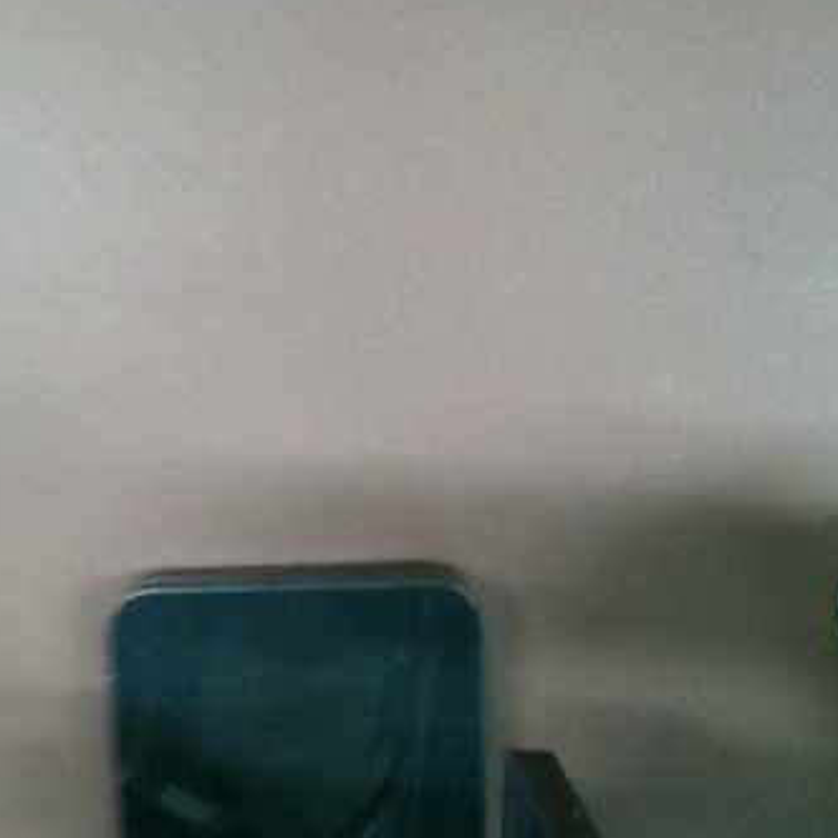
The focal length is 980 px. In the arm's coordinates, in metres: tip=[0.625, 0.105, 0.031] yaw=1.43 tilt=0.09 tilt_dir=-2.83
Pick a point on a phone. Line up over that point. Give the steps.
Phone: pixel (294, 781)
Going straight down, the gripper lands at: (237, 721)
Error right in the picture: about 0.011 m
Error up in the picture: about -0.012 m
Picture right, in the arm's axes = (cos(yaw), sin(yaw)) = (cos(1.43), sin(1.43)) = (0.140, 0.990)
Picture up, in the arm's axes = (-sin(yaw), cos(yaw)) = (-0.990, 0.140)
Move = error right * picture right + error up * picture up = 0.011 * (0.140, 0.990) + (-0.012) * (-0.990, 0.140) = (0.013, 0.009) m
Goal = tip + move = (0.625, 0.105) + (0.013, 0.009) = (0.638, 0.114) m
Length of the move = sqrt(0.013^2 + 0.009^2) = 0.016 m
Lined up already (within 0.02 m)? 0.016 < 0.02, so yes
